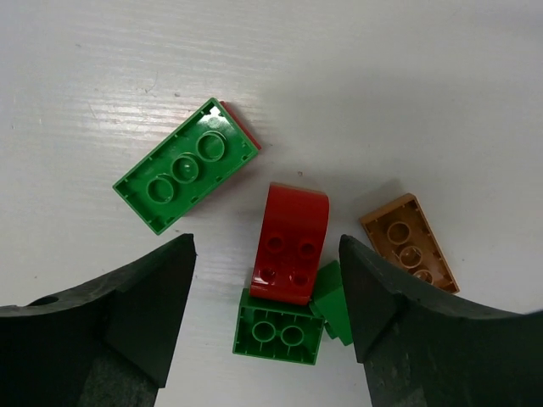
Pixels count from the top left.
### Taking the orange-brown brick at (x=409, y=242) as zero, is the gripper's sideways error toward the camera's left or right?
left

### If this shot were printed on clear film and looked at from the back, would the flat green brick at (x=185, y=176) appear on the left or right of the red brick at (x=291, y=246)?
right

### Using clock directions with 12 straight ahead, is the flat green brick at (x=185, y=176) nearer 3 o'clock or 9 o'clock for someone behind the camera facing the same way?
9 o'clock

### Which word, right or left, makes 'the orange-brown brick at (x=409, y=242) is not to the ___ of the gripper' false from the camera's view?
right

